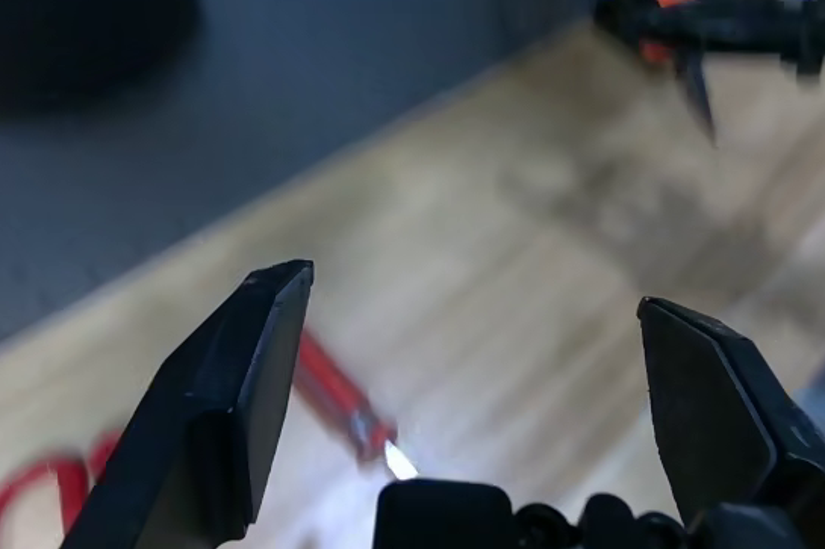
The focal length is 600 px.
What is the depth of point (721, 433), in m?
0.091
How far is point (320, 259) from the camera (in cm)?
34.5
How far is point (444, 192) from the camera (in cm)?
37.6
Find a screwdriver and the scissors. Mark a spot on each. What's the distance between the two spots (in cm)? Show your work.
Screwdriver: pixel (339, 403), depth ≈ 28.9 cm
Scissors: pixel (73, 471), depth ≈ 27.3 cm
Difference in the image plane ≈ 12.3 cm
Depth difference = 28.9 − 27.3 = 1.6 cm
Distance = √(difference in the image plane² + depth difference²) = √(12.3² + 1.6²) = 12.4 cm
